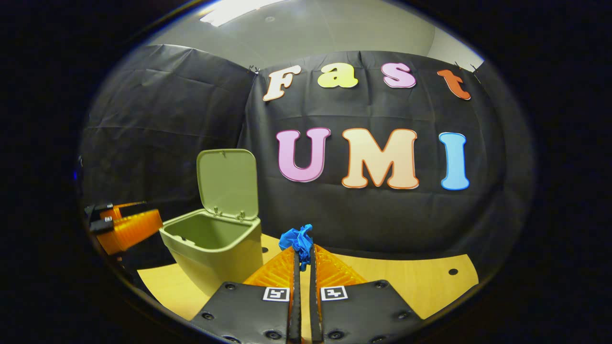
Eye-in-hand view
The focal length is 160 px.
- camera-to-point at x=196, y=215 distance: 35cm
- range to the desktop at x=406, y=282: 36cm
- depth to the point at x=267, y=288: 6cm
